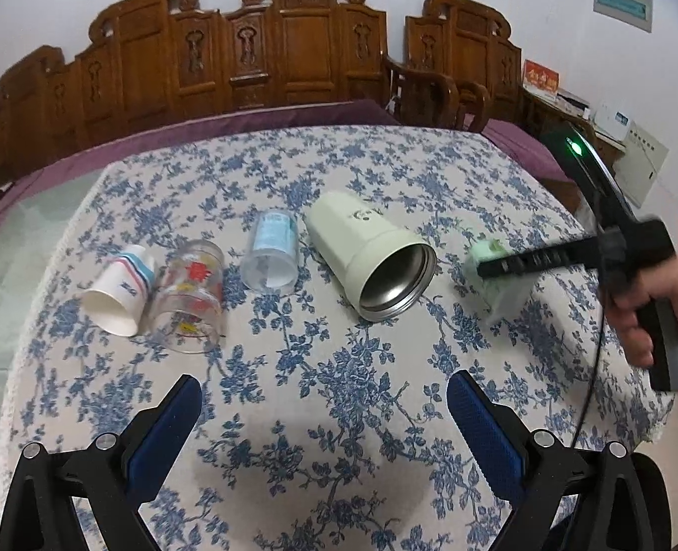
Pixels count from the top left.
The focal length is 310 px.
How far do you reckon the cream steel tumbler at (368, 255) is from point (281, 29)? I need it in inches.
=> 49.5 inches
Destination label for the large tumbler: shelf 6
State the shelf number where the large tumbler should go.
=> The large tumbler should go on shelf 6.
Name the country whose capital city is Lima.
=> Lima is the capital of Peru.
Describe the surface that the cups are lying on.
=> The cups are lying on a table covered with a floral-patterned cloth.
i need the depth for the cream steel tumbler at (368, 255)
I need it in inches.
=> 10.1 inches
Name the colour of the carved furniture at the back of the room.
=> The carved furniture is brown.
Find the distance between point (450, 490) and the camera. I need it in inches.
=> 7.6 inches
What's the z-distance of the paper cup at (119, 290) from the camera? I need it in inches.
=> 9.5 inches
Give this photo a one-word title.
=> Cups
